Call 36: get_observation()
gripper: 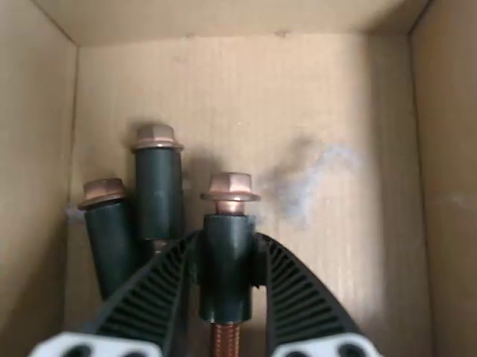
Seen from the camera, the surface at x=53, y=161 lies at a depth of 5 inches.
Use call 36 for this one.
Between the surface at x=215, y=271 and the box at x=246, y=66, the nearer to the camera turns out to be the surface at x=215, y=271.
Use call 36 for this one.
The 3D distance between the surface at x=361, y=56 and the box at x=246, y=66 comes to 2 inches.
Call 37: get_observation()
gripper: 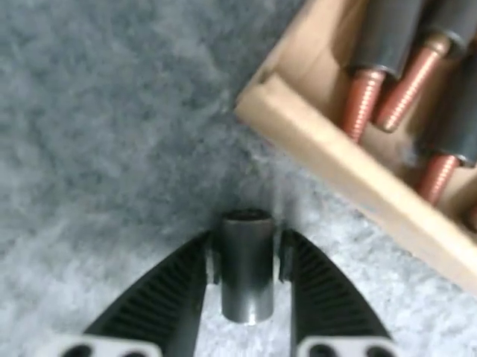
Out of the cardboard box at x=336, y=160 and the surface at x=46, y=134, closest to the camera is the cardboard box at x=336, y=160.
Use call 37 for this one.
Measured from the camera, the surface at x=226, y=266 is 4 inches away.
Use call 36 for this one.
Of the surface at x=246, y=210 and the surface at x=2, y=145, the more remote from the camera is the surface at x=246, y=210.
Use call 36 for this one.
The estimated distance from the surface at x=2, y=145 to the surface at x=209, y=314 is 3 inches.
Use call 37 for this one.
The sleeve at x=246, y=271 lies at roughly 4 inches from the camera.
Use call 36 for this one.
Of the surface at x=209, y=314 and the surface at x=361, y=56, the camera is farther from the surface at x=361, y=56.
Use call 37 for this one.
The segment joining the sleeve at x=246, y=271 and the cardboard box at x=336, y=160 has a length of 2 inches.
